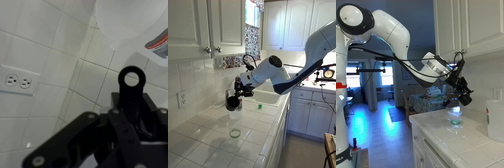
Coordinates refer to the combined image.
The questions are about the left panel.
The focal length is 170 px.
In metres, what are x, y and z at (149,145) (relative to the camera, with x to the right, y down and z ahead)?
(0.036, 0.034, 0.091)

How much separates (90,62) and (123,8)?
32.4 centimetres

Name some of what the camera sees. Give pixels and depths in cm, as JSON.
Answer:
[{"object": "outlet", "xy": [16, 80], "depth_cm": 48.4}]

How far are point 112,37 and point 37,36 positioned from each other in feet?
0.969

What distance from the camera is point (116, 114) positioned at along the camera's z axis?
0.122 metres

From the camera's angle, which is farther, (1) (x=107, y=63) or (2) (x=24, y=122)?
(2) (x=24, y=122)

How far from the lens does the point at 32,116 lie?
0.556 metres

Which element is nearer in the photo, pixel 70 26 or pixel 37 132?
pixel 70 26

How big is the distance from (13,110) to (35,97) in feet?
0.234

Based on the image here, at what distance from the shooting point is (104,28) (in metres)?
0.264

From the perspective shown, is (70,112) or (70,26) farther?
(70,112)

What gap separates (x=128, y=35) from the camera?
233 millimetres

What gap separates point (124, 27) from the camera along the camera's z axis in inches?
9.38

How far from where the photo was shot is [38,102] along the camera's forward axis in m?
0.555

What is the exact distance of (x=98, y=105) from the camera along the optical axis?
1.682ft

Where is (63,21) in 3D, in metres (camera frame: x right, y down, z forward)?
(-0.062, -0.189, 0.523)

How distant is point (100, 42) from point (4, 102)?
331mm

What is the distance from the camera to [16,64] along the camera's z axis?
470mm
